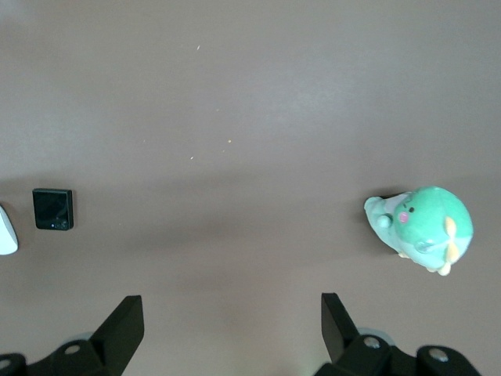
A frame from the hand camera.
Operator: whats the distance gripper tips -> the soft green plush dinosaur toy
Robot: around 370 mm
